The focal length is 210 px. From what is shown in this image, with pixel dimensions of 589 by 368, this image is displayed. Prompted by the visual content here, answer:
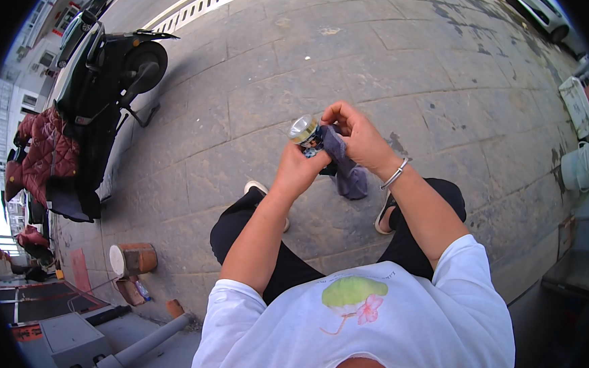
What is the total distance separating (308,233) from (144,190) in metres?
1.017

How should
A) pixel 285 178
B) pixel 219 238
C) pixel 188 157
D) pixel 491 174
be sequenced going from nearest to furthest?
pixel 285 178 < pixel 219 238 < pixel 491 174 < pixel 188 157

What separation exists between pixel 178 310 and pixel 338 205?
976mm

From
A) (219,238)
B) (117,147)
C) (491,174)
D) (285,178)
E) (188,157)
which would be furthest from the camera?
(117,147)

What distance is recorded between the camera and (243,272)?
0.311 meters

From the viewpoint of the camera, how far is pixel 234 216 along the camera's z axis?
0.427 meters

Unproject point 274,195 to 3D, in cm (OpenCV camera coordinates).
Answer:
(-2.9, 1.7, 30.5)

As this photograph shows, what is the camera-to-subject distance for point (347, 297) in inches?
10.87

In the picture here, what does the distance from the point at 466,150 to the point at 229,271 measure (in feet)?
3.376

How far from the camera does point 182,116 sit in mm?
1050

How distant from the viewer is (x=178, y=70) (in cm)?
115.2

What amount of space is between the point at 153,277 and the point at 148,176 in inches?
24.00

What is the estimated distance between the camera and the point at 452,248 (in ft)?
0.795

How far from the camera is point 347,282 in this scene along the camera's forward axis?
1.027ft

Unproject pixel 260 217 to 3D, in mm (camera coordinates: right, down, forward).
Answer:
(-52, 50, 310)

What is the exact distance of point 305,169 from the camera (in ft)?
0.972

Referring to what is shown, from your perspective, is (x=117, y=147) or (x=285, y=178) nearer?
(x=285, y=178)

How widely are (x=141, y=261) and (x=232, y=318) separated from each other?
0.963 m

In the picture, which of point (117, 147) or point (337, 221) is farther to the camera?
point (117, 147)

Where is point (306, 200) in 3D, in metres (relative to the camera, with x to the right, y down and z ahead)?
(0.049, 0.066, 0.825)

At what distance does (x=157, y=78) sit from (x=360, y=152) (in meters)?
1.374

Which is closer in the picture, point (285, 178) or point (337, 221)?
point (285, 178)

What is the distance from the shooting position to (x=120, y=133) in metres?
1.175
